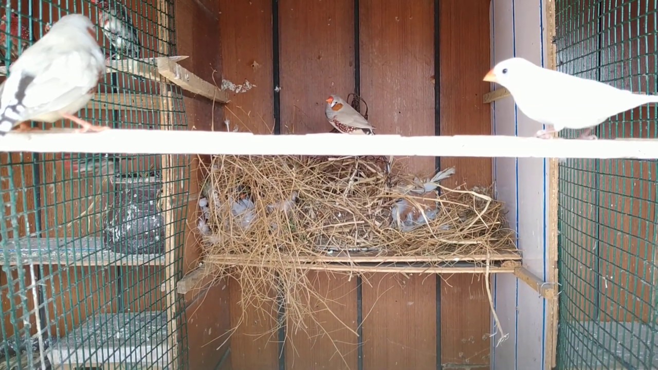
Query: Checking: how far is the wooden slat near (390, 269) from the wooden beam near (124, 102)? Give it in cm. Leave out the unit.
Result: 47.1
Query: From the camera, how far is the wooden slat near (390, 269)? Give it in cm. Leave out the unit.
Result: 76.9
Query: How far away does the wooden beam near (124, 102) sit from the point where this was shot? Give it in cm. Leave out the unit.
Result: 69.4
